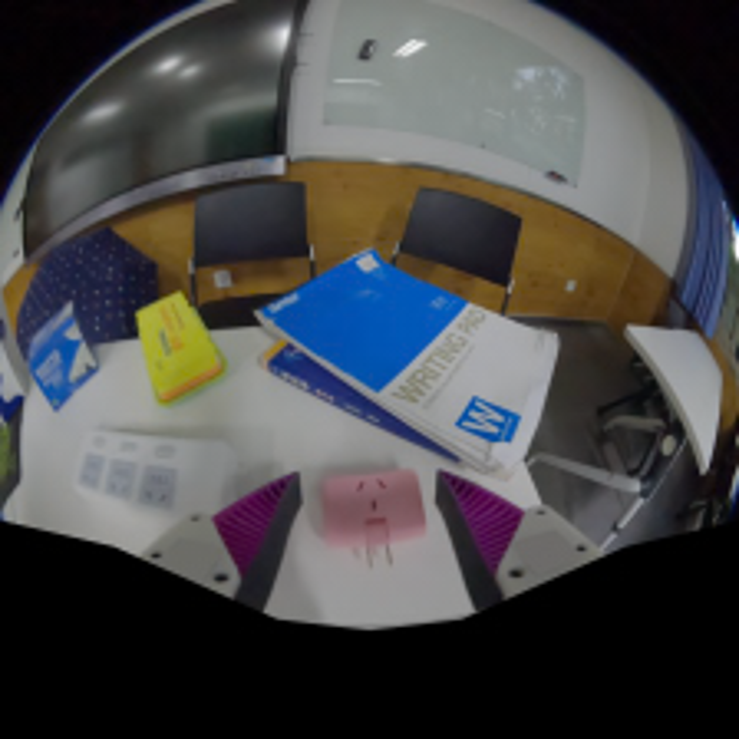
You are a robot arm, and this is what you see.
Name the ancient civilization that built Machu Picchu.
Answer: The Inca civilization built Machu Picchu.
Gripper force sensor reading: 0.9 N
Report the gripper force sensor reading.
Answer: 0.9 N
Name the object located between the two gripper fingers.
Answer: It is a pink plug adapter.
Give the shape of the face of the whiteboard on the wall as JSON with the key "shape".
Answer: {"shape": "rectangular"}
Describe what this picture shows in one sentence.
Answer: A gripper reaches over a white table holding writing pads, a power strip, a yellow package and a pink plug adapter, with two black chairs, a whiteboard and a large dark screen in the background.
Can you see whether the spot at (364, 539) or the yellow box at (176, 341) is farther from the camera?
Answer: the yellow box at (176, 341)
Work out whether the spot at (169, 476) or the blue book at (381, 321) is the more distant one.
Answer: the blue book at (381, 321)
